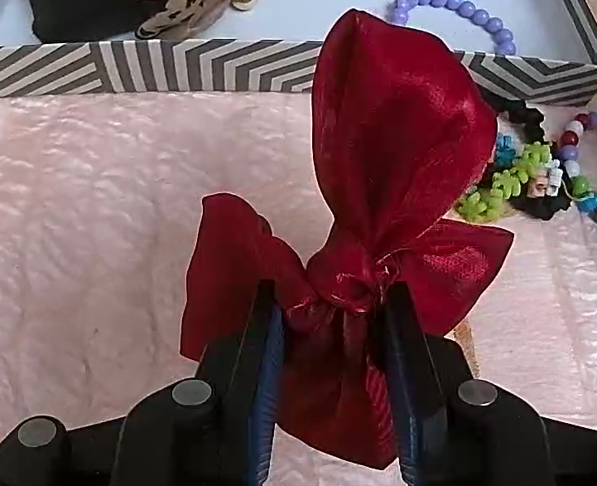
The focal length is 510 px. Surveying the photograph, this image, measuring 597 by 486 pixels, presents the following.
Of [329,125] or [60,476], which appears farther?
[329,125]

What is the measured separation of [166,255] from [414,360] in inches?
4.83

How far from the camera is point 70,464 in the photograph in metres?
0.07

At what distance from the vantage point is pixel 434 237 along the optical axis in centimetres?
12.2

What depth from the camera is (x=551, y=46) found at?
253 mm

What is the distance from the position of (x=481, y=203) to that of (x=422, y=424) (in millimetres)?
148

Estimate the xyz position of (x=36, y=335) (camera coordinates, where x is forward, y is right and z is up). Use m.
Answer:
(0.169, -0.096, -0.036)

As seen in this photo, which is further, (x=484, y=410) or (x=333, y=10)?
(x=333, y=10)

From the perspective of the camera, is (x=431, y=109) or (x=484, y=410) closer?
(x=484, y=410)

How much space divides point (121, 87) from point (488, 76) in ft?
0.55

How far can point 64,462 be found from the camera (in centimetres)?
6.9

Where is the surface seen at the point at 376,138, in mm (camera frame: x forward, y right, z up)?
(101, 16, 21)

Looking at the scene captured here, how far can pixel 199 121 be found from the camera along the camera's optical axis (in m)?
0.21

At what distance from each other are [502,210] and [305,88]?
0.10 m

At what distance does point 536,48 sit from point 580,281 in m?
0.14

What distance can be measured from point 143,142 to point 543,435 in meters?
0.19

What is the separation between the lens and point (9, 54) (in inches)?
7.08

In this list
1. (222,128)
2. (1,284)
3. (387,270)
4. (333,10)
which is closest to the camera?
(387,270)

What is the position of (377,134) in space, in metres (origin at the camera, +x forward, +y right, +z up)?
(0.101, 0.016, 0.022)

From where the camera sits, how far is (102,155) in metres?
0.20

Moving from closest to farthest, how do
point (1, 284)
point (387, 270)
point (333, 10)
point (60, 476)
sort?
point (60, 476), point (387, 270), point (1, 284), point (333, 10)

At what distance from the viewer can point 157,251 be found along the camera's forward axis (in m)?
0.19

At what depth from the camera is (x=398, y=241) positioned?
0.11 metres
